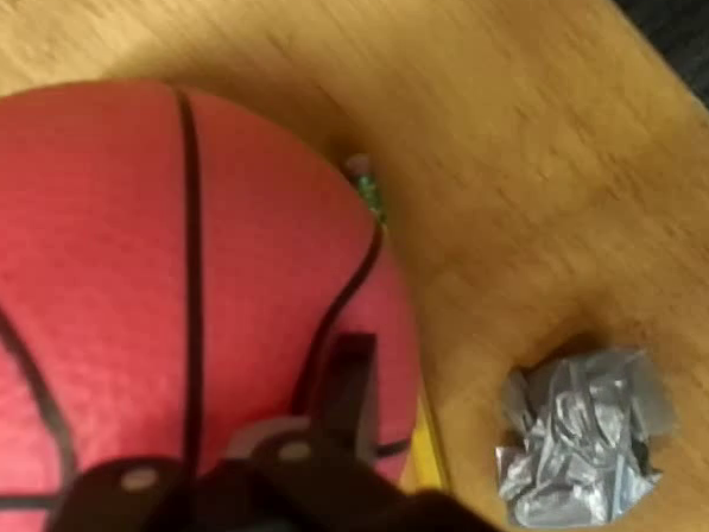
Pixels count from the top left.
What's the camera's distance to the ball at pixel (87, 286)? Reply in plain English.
From the viewpoint of this photo, the ball at pixel (87, 286) is 13.5 cm away.
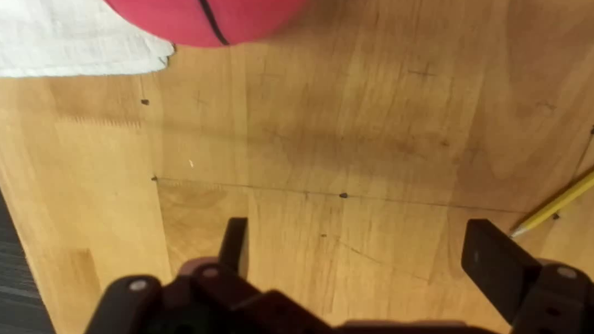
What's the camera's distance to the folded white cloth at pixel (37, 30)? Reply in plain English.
From the viewpoint of this photo, the folded white cloth at pixel (37, 30) is 26.7 cm away.
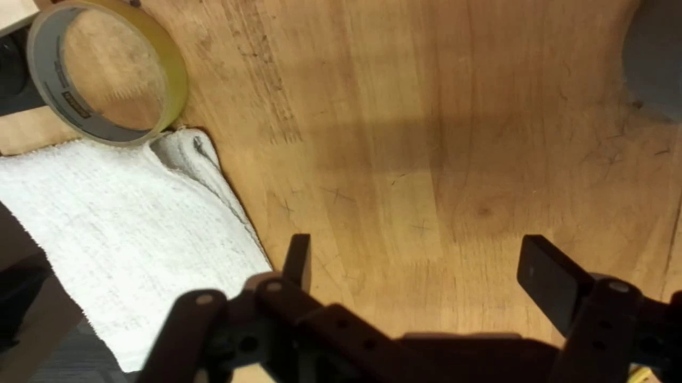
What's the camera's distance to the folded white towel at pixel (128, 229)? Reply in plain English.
From the viewpoint of this photo, the folded white towel at pixel (128, 229) is 29.4 cm away.
